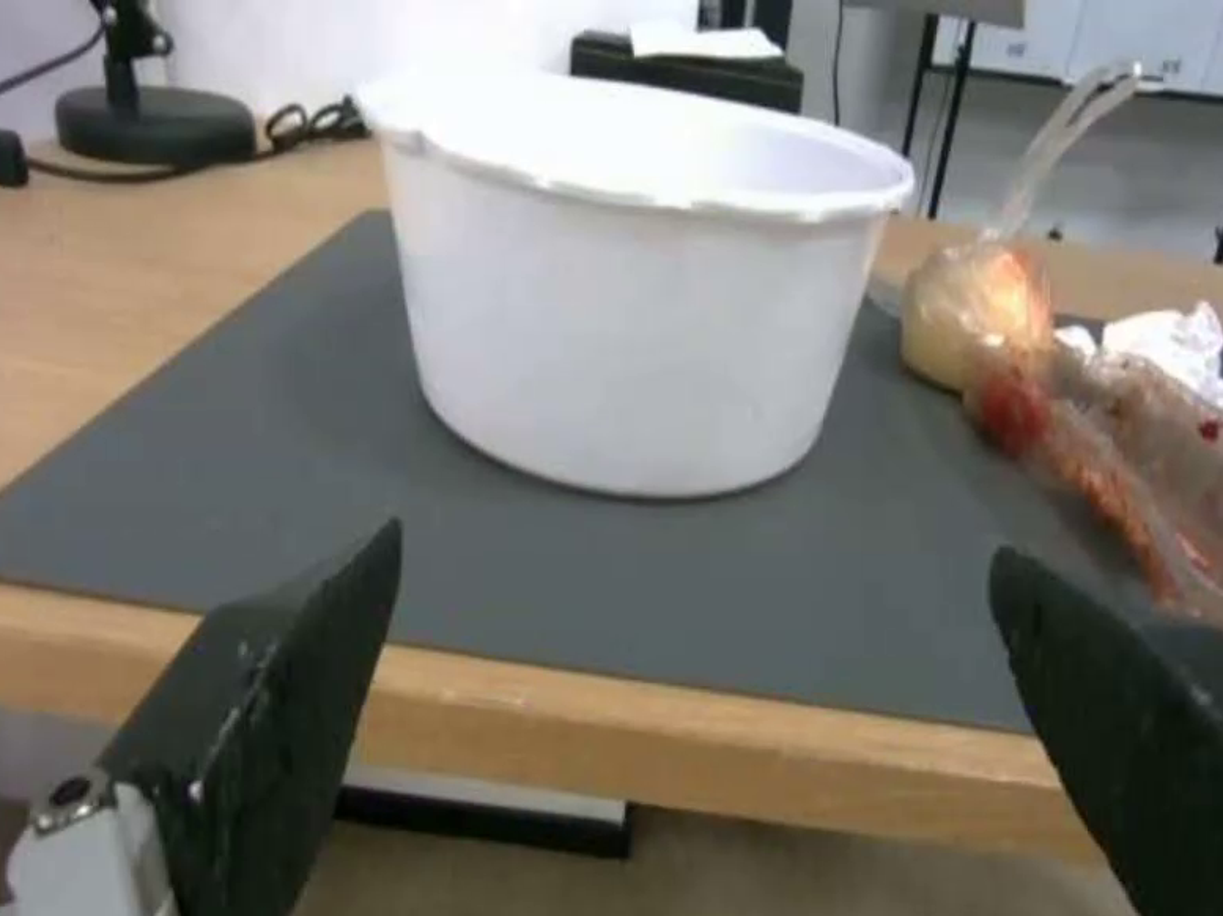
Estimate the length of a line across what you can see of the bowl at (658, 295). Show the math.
Physical size: about 18.2 cm
Edges: (395, 248), (853, 330)
Size in pixels = sqrt((853 - 395)^2 + (330 - 248)^2) = 465 px
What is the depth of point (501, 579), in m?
0.263
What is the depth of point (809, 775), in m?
0.229
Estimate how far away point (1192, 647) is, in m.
0.093
